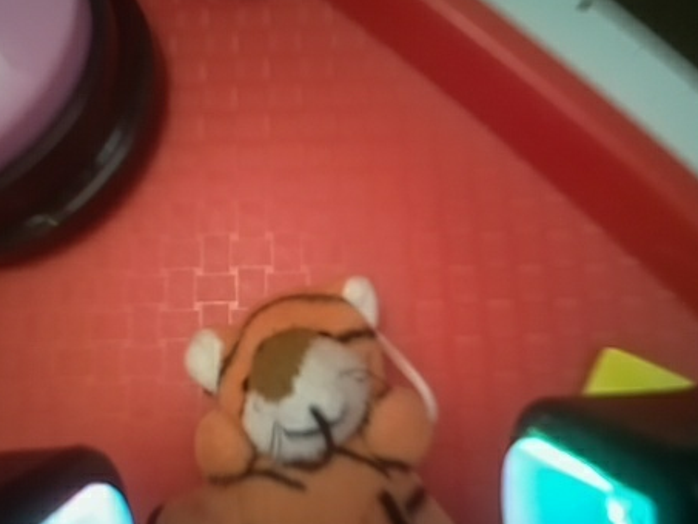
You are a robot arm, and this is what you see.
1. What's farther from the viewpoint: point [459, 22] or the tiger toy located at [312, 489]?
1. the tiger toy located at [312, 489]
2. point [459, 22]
2. point [459, 22]
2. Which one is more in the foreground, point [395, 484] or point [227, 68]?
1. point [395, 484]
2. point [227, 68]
1. point [395, 484]
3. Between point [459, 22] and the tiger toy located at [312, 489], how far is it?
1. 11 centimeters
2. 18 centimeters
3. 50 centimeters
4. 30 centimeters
1. 11 centimeters
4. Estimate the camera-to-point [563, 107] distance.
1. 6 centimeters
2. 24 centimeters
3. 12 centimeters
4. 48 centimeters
3. 12 centimeters
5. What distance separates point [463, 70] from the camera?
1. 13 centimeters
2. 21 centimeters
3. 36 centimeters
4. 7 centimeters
1. 13 centimeters
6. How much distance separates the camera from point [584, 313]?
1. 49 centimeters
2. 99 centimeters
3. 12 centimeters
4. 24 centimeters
3. 12 centimeters
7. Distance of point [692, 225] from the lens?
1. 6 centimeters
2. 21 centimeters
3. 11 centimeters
3. 11 centimeters
